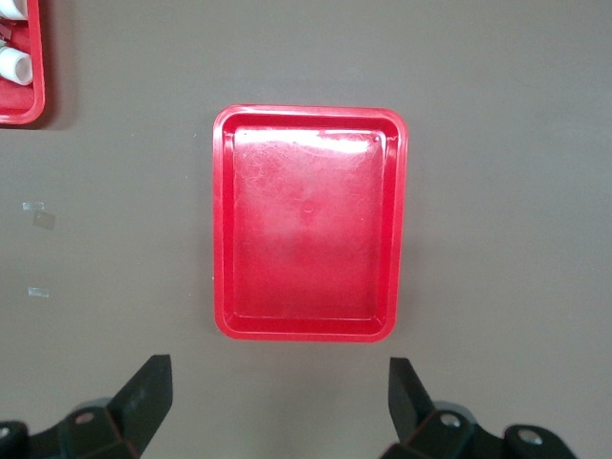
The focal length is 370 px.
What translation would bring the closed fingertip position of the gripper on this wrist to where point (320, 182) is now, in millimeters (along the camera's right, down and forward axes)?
(29, -131, 373)

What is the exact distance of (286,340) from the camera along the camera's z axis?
1.774ft

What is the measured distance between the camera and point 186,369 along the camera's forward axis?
579mm

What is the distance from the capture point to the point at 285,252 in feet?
1.809

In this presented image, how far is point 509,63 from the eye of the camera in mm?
516

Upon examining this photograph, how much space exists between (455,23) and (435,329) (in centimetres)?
44.6

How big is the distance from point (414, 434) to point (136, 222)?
20.83 inches

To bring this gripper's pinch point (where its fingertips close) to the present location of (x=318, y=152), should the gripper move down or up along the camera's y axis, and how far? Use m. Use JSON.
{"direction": "up", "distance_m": 0.172}

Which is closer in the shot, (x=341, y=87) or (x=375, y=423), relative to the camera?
(x=341, y=87)

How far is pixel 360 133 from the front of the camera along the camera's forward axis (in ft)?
1.729

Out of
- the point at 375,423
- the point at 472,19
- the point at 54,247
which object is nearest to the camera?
the point at 472,19

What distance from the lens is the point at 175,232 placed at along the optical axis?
547 mm

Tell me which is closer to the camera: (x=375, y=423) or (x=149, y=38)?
(x=149, y=38)

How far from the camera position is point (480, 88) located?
52.1cm

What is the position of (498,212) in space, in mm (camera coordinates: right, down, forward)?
(283, -27, 547)

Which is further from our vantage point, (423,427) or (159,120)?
(159,120)

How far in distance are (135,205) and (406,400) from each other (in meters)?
0.517

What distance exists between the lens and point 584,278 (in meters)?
0.563

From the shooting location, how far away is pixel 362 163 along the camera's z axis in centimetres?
53.4

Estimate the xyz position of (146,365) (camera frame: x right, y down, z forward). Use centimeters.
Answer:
(-6.1, 5.1, 13.8)

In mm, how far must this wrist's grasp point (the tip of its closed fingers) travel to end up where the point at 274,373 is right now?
450

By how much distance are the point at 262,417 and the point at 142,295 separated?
271 millimetres

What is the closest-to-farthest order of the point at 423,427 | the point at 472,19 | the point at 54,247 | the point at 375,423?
the point at 423,427 → the point at 472,19 → the point at 54,247 → the point at 375,423

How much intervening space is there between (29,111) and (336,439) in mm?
660

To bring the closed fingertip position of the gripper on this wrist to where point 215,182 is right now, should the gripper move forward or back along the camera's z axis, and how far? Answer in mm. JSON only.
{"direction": "forward", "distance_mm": 343}

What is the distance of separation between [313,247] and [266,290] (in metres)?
0.097

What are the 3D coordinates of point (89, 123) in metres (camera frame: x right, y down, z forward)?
(-0.312, -0.153, 0.523)
